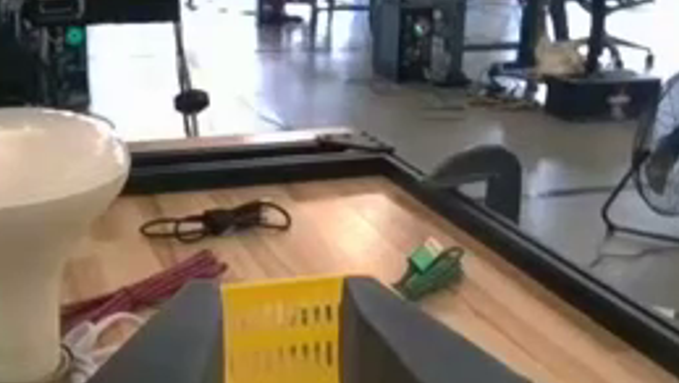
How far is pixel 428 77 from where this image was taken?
4.819 meters

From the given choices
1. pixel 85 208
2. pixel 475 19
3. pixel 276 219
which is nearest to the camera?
pixel 85 208

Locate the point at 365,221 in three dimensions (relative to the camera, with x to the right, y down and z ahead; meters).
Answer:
(0.018, 0.025, 0.721)

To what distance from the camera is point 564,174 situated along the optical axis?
140.16 inches

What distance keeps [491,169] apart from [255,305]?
0.377m

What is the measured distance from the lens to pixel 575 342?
54.3 centimetres

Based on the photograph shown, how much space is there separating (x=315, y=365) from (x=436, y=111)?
394.5 centimetres

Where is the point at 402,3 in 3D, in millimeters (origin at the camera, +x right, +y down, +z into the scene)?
(318, -1013, 4674)

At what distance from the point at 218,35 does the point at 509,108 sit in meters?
1.793

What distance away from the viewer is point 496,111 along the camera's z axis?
4437 mm

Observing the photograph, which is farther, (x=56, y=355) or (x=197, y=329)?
(x=56, y=355)

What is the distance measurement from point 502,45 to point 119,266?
4195 mm

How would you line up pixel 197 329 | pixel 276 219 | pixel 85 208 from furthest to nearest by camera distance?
pixel 276 219 > pixel 85 208 > pixel 197 329

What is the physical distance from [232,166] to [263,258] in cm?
18.0

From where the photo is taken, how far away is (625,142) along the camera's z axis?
402.3 centimetres

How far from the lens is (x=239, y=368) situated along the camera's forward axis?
0.454 m

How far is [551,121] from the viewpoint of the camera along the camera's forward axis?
4.317 meters

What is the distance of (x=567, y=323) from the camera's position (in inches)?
22.25

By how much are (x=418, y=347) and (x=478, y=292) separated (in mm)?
522

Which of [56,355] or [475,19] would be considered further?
[475,19]

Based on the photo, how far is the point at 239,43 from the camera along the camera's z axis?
17.407 ft

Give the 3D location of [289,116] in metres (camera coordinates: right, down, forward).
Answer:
(-0.253, -0.359, 4.091)

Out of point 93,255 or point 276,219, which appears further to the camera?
point 276,219
